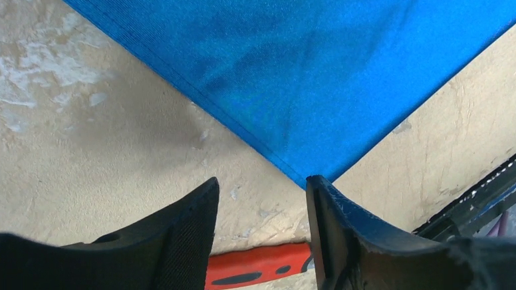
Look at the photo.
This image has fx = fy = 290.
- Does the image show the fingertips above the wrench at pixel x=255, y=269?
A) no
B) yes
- B
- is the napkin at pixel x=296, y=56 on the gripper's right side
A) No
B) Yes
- B
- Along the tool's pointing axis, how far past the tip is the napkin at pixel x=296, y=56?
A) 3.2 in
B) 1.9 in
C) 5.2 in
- B
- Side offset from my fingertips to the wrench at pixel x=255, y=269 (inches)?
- left: 0.5 in
